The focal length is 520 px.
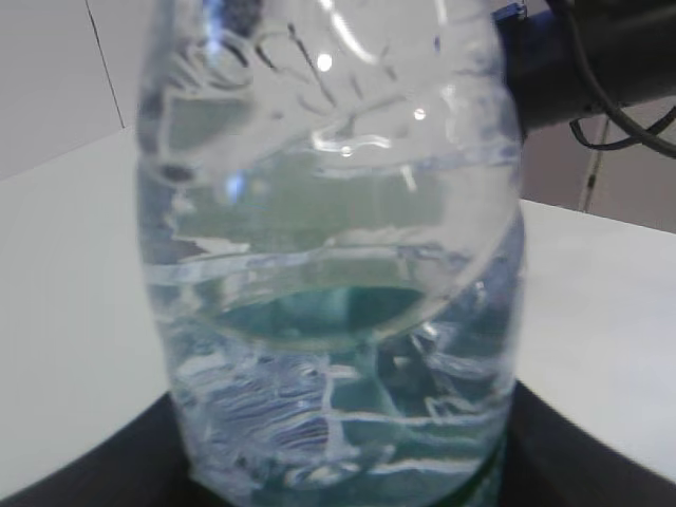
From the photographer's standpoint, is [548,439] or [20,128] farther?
[20,128]

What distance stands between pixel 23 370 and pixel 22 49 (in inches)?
22.60

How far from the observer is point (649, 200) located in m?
1.62

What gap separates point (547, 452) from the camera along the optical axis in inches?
2.88

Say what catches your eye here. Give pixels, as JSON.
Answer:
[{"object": "bottle", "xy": [333, 275]}]

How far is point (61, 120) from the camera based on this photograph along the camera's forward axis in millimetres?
937

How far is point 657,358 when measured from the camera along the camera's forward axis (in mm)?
495

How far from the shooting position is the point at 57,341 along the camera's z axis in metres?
0.56

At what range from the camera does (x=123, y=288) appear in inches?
24.80

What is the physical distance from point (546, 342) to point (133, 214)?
0.58 m

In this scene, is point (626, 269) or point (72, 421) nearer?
point (72, 421)

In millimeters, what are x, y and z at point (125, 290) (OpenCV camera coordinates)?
(-257, 65, 626)

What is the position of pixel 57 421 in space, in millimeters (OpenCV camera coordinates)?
(-255, 168, 474)

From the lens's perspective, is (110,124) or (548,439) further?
(110,124)

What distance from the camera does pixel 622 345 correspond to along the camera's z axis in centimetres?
51.1

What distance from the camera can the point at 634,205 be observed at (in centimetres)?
165.5

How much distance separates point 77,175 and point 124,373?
0.50 metres

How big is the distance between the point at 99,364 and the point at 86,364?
14mm
